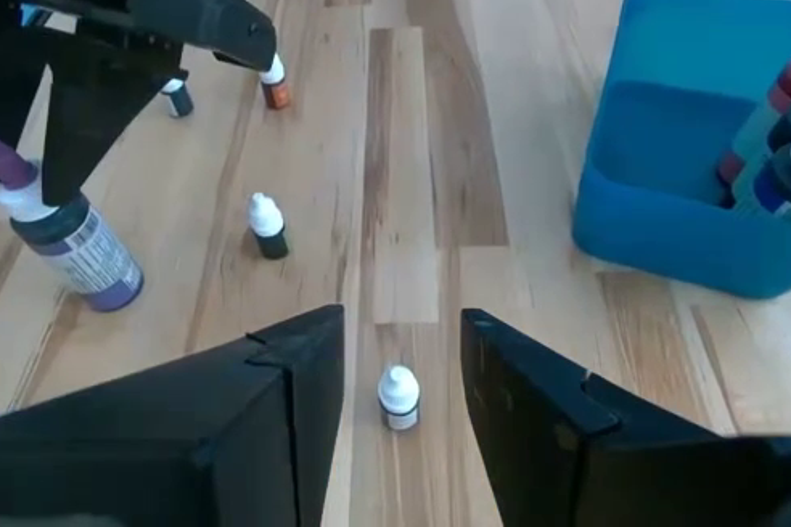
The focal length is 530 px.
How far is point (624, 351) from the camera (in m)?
0.260
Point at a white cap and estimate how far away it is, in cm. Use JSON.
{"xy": [264, 214], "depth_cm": 28.6}
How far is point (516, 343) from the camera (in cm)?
8.7
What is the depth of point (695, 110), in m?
0.355
